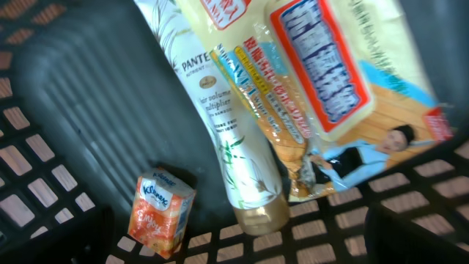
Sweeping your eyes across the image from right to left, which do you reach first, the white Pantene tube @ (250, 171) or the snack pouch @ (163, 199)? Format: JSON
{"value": "the white Pantene tube"}
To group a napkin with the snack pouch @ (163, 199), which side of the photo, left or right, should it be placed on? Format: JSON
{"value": "left"}
